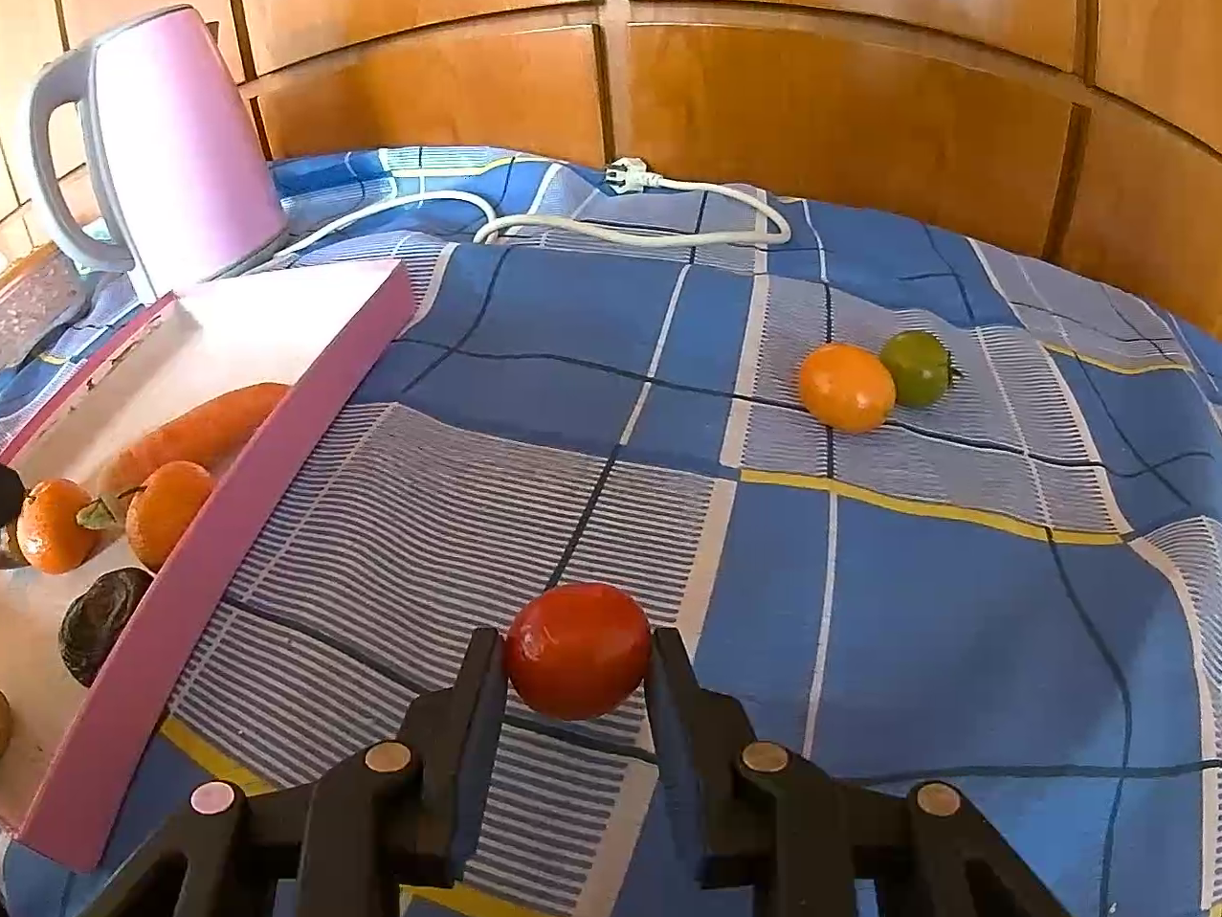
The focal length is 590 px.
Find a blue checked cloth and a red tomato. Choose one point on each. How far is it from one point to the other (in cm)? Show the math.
Blue checked cloth: at (922, 585), depth ~ 15.9 cm
Red tomato: at (578, 650), depth ~ 10.9 cm
Gap in the image plane ~ 10.7 cm
Depth gap = 15.9 - 10.9 = 5.0 cm
Total distance = sqrt(gap in the image plane**2 + depth gap**2) = sqrt(10.7**2 + 5.0**2) = 11.8 cm
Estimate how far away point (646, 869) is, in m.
0.11
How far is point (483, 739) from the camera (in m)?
0.09
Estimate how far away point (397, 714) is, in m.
0.14
